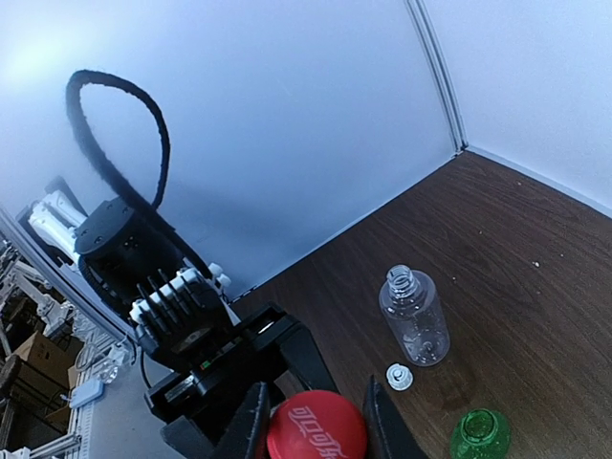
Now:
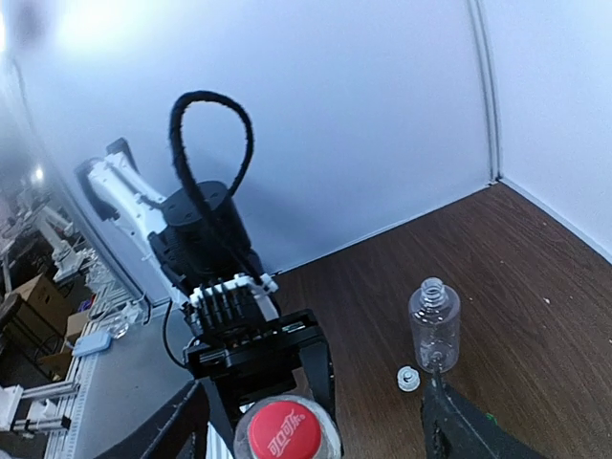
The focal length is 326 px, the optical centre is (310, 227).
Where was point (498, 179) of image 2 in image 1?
[463, 148]
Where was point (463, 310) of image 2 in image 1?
[444, 292]
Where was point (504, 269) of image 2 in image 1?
[484, 239]
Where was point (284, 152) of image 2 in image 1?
[232, 164]
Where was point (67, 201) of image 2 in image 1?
[29, 252]
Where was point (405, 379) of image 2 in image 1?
[396, 377]
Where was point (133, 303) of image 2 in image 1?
[117, 345]
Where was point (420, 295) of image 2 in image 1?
[389, 288]
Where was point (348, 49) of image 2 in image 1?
[278, 45]
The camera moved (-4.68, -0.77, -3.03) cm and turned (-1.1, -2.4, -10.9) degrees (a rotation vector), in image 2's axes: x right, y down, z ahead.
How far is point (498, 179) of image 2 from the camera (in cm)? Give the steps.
In image 1: (463, 148)
Lens distortion: too large to triangulate
Estimated depth ≈ 78.4 cm
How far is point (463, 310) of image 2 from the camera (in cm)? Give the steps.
In image 1: (444, 292)
Lens distortion: too large to triangulate
Estimated depth ≈ 50.4 cm
